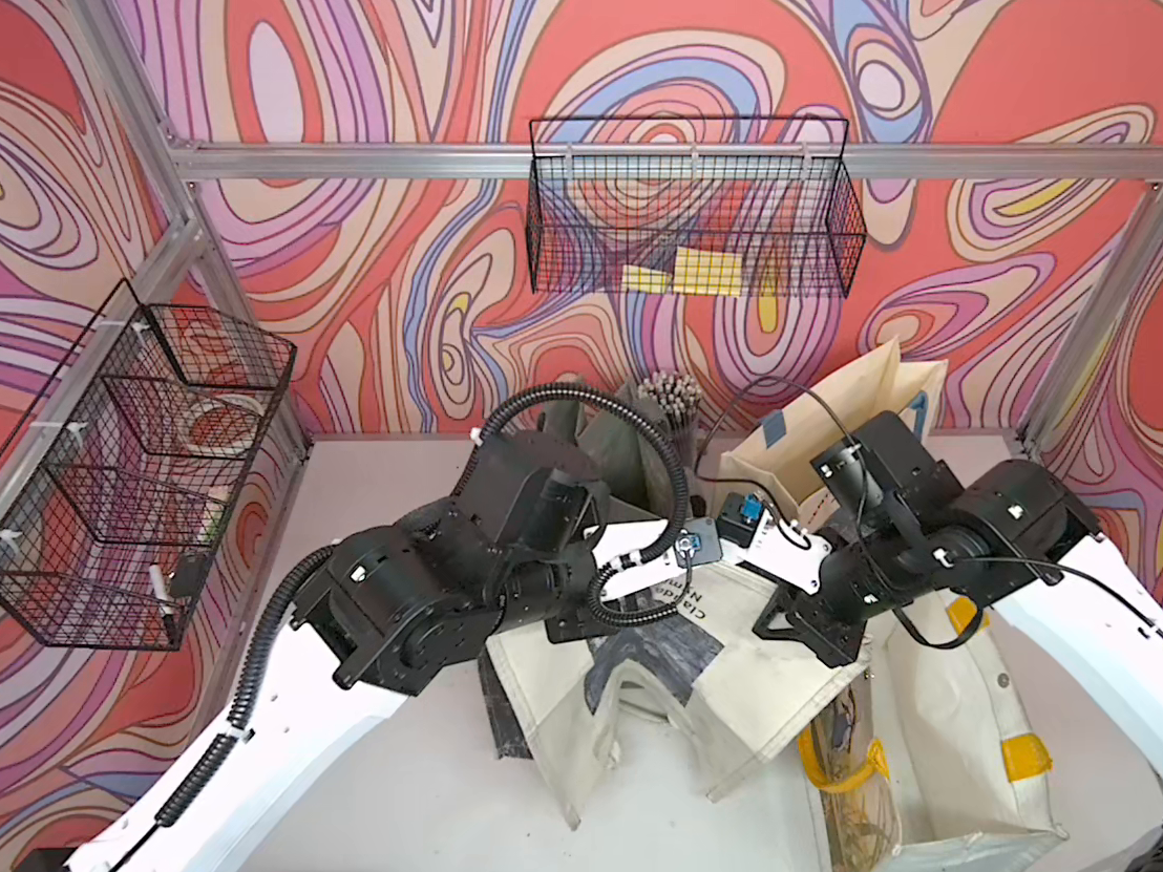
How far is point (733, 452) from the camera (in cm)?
87.5
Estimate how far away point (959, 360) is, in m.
1.159
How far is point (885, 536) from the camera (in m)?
0.545
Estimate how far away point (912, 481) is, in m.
0.509
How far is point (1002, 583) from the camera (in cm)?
44.8
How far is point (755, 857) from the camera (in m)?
0.828
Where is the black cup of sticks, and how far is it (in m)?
(673, 397), 1.019 m
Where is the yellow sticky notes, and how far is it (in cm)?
(700, 271), 93.7 cm
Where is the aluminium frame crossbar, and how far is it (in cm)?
(542, 165), 89.6 cm
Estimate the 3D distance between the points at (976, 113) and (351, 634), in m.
0.913
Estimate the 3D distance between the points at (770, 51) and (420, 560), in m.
0.743
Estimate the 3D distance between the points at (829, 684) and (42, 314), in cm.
80.6
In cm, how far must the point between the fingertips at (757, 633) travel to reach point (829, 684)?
7.4
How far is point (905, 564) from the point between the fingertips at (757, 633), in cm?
21.1
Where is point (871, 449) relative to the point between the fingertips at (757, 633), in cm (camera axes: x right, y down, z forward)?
4.8, -14.8, -17.0
